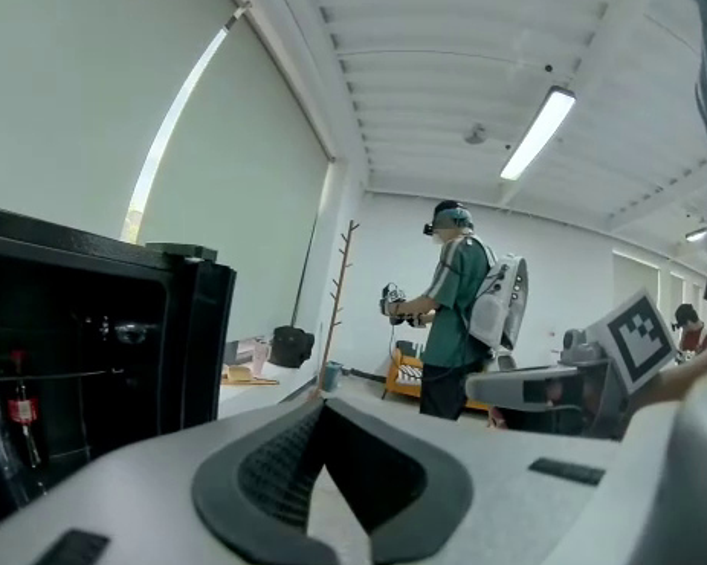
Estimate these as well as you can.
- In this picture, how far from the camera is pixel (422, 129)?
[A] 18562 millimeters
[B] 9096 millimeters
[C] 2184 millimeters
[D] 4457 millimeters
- C
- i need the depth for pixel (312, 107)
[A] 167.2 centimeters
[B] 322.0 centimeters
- A
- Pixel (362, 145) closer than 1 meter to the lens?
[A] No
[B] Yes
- A
